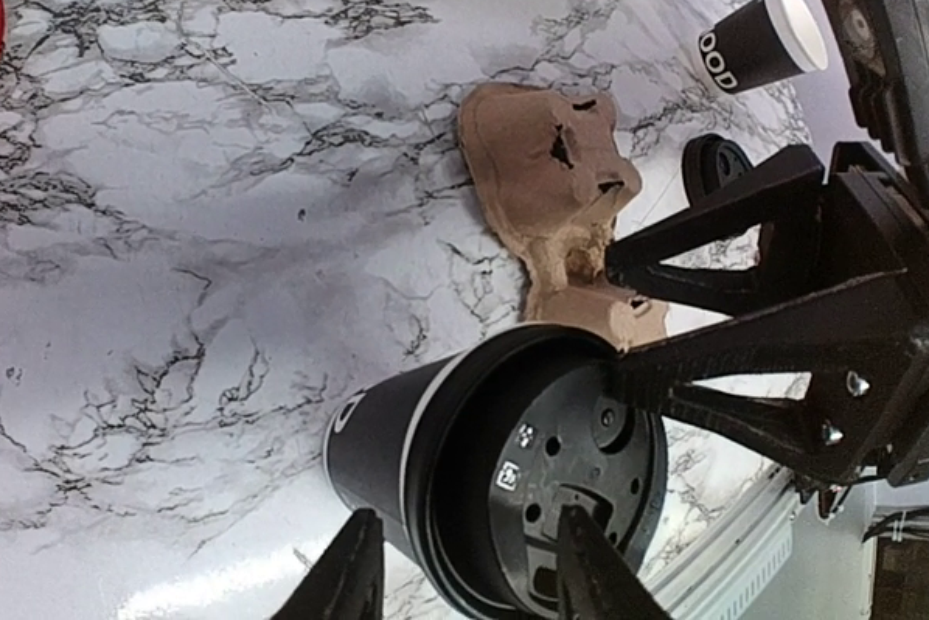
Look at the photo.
Query: Moving straight from the camera at a steady speed, which of the small black paper cup at (768, 44) or the lidless black cup at (471, 448) would be reached sooner?
Result: the lidless black cup
Query: If the image were spun half a turn in its own plane, would the lidless black cup at (471, 448) lie to the right or left of the small black paper cup at (768, 44)?
Result: right
Query: If the lidless black cup at (471, 448) is to end up where the small black paper cup at (768, 44) is now, must it go left or right in the camera view?
Result: right
